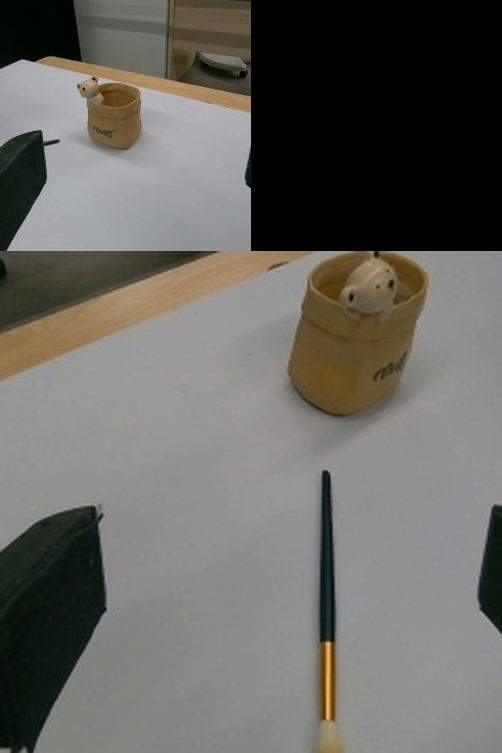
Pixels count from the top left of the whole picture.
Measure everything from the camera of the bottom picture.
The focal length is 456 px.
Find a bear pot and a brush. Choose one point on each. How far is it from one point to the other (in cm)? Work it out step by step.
Bear pot: pixel (360, 337), depth ≈ 26.7 cm
Brush: pixel (325, 597), depth ≈ 23.5 cm
Offset in the image plane ≈ 14.9 cm
Depth offset = 26.7 − 23.5 = 3.2 cm
Distance = √(offset in the image plane² + depth offset²) = √(14.9² + 3.2²) = 15.2 cm
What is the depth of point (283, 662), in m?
0.220
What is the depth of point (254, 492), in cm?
28.0
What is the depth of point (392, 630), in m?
0.228
